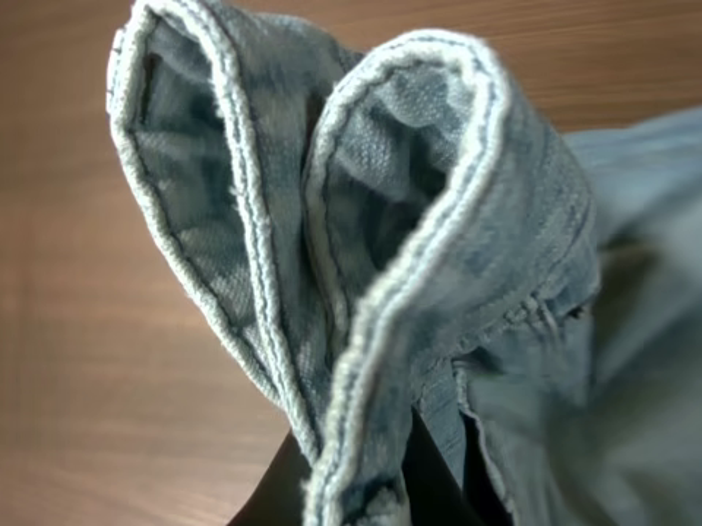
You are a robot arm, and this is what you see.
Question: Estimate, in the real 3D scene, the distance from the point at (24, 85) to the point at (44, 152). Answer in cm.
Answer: 7.2 cm

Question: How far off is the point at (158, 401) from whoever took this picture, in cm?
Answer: 37.0 cm

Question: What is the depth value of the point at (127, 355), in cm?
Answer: 38.2 cm

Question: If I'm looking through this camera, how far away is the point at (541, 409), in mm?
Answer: 268 mm

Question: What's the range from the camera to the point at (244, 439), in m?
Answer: 0.346 m

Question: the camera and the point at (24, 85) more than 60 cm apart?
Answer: No

